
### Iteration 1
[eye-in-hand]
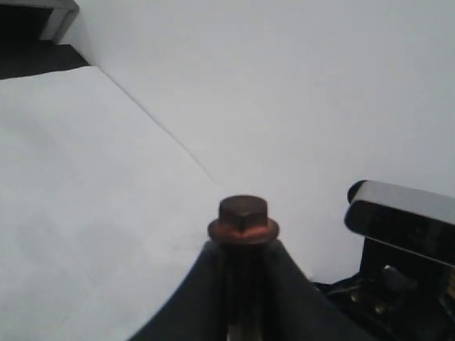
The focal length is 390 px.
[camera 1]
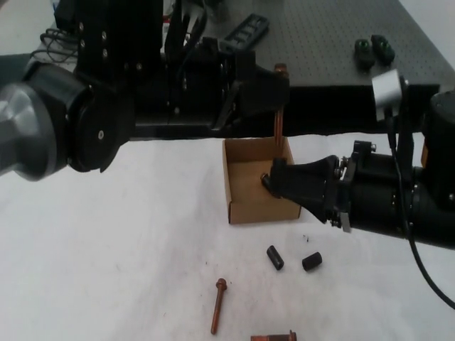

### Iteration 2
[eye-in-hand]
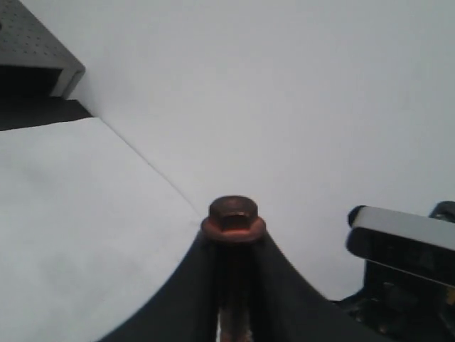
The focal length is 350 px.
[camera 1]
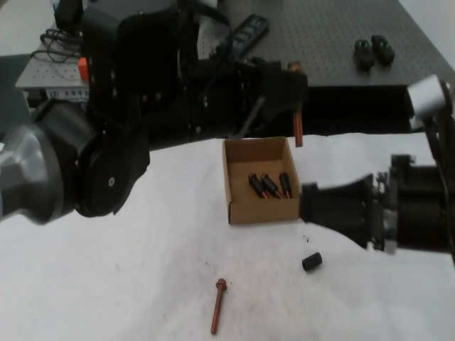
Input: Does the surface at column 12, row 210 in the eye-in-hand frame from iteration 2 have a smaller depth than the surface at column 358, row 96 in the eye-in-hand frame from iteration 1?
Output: Yes.
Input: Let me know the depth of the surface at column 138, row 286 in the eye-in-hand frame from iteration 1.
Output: About 47.7 centimeters.
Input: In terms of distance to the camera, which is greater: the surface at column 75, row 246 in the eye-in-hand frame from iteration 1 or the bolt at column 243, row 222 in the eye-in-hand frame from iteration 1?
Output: The surface at column 75, row 246 in the eye-in-hand frame from iteration 1.
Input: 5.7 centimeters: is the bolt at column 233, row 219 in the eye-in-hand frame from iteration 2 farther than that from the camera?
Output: Yes.
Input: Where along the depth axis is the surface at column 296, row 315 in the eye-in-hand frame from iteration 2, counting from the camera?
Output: About 6.8 centimeters.
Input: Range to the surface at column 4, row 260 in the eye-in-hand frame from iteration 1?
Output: About 39.0 centimeters.
